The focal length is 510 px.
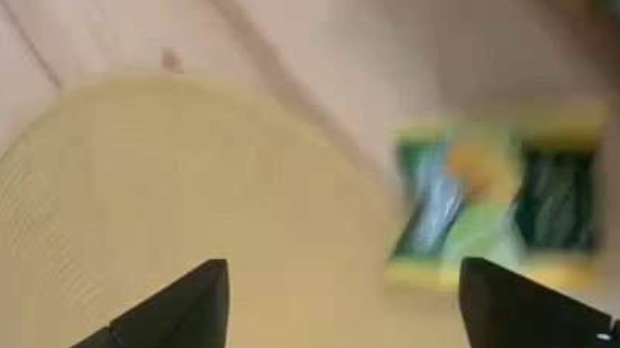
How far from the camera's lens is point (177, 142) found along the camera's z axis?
10.50 inches

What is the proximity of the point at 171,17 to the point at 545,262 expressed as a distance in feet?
0.70

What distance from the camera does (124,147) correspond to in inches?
11.10

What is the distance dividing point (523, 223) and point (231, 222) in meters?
0.14

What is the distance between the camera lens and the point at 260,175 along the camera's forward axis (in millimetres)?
247

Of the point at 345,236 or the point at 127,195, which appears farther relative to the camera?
the point at 127,195

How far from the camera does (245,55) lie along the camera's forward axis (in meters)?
0.25

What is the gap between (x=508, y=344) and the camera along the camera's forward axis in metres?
0.09

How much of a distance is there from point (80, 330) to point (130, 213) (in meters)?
0.09

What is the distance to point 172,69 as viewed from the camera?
0.873 feet

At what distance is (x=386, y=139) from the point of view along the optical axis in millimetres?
221

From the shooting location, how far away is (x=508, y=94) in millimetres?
200

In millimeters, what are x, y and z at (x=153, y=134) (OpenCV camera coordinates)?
(-84, -21, 273)

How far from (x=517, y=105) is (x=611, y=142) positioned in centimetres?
3.6

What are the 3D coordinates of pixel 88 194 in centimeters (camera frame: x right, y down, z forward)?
(-13.0, 1.2, 29.6)

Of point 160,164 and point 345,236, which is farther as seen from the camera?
point 160,164

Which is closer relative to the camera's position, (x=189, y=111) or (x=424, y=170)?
(x=424, y=170)

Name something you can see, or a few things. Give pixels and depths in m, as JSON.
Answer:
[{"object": "yellow-green tea sachet", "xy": [495, 203], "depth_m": 0.204}]
